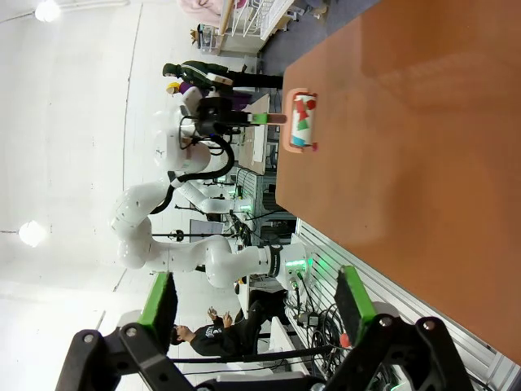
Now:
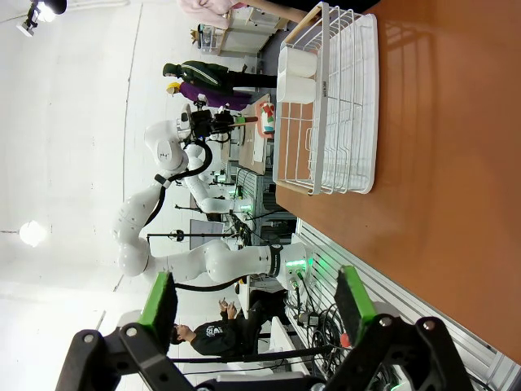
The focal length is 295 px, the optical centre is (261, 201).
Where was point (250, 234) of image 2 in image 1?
[250, 234]
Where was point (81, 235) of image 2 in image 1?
[81, 235]
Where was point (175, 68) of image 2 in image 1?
[175, 68]
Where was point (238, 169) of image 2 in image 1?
[238, 169]
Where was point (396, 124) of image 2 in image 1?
[395, 123]
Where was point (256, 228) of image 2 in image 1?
[256, 228]
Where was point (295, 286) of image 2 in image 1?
[295, 286]
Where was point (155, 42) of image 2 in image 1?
[155, 42]
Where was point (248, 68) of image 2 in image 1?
[248, 68]
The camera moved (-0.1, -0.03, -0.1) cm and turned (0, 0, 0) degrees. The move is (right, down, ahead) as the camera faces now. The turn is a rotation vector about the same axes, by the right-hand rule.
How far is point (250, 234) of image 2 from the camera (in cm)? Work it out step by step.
Match in image 1: (250, 234)
Lens distortion: small
With the camera's turn undone = (250, 234) rotated by (0, 0, 0) degrees = (250, 234)
Disparity in x = 250 − 250 = 0 px, too small to triangulate
Estimated depth ≈ 233.4 cm
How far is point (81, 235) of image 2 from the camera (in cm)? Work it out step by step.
Match in image 1: (81, 235)
Lens distortion: too large to triangulate
Estimated depth ≈ 341.9 cm
